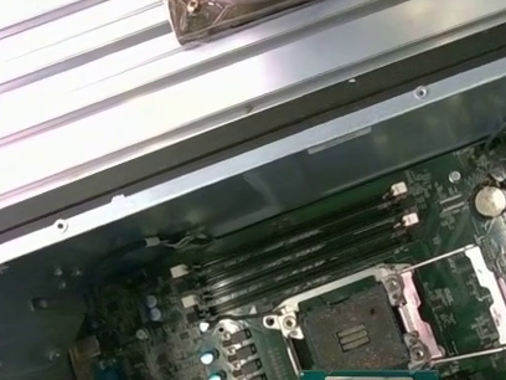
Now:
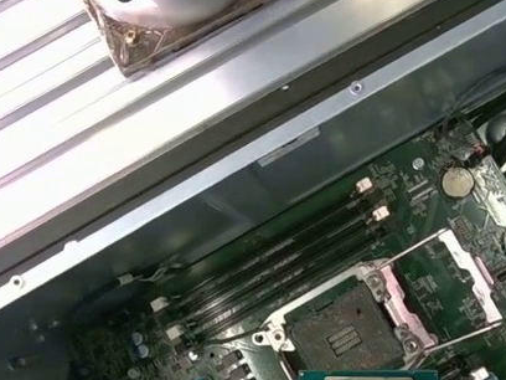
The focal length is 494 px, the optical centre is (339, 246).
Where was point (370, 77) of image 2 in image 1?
[436, 84]
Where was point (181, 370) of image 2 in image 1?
[189, 339]
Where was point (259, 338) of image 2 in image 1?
[270, 321]
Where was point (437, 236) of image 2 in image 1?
[463, 251]
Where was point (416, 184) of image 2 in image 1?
[448, 196]
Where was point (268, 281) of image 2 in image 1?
[288, 267]
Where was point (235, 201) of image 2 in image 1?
[273, 184]
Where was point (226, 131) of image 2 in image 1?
[287, 113]
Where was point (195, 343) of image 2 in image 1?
[208, 315]
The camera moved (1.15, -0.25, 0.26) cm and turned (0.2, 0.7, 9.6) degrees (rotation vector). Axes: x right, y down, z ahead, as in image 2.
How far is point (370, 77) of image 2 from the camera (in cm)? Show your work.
In image 1: (436, 84)
Lens distortion: small
With the camera's turn undone = (436, 84) rotated by (-0.2, -0.7, -9.6) degrees = (402, 73)
Disparity in x = 402 - 370 = 32 px
Pixels from centre = 402 - 339 = 63 px
Depth = (focal length · move right - pixels from centre · move ahead) / disparity = (494 · 1.15 - 63 · 0.26) / 32 = (568.1 - 16.38) / 32 = 551.72 / 32 = 17.2 cm
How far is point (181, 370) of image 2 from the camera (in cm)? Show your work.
In image 1: (189, 339)
Lens distortion: small
With the camera's turn undone = (189, 339) rotated by (-0.2, -0.7, -9.6) degrees = (200, 365)
Disparity in x = 200 - 181 = 19 px
Pixels from centre = 200 - 339 = -139 px
Depth = (focal length · move right - pixels from centre · move ahead) / disparity = (494 · 1.15 - (-139) · 0.26) / 19 = (568.1 - (-36.14)) / 19 = 604.24 / 19 = 31.8 cm
